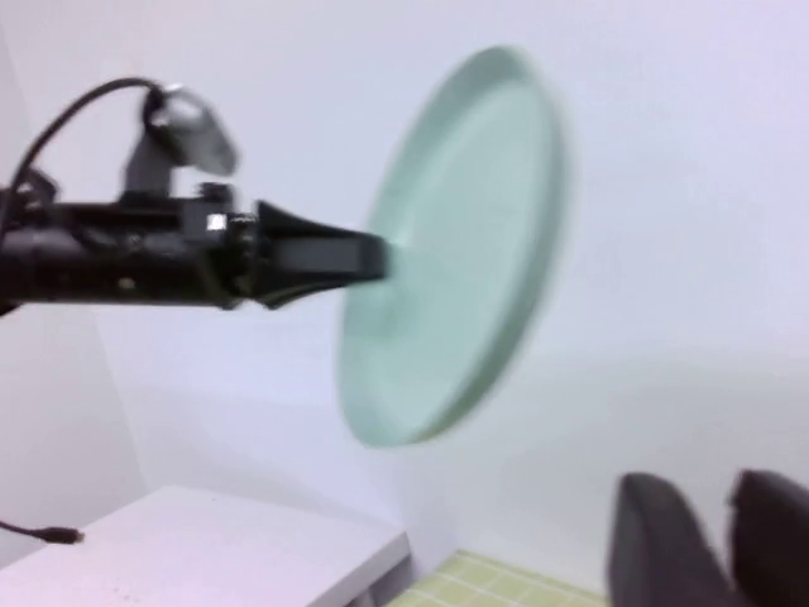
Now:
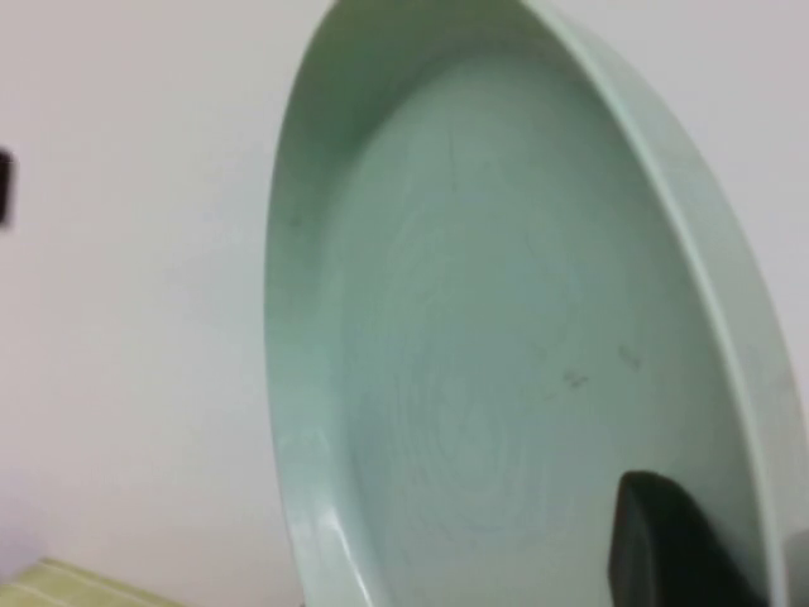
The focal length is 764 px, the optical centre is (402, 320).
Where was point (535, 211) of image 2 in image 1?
out of view
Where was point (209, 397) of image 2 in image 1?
[575, 381]
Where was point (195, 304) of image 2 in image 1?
[551, 294]
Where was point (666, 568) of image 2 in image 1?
on the gripper
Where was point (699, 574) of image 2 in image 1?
on the gripper
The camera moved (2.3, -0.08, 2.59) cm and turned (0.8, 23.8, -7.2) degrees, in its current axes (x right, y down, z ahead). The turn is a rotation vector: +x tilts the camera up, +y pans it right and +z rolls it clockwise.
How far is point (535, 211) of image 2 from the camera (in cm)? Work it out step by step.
Match in image 1: out of view, so can't triangulate
Depth ~ 15.1 cm
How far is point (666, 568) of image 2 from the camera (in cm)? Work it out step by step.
Match in image 1: it moves with the camera, so can't triangulate
Depth ~ 8.7 cm
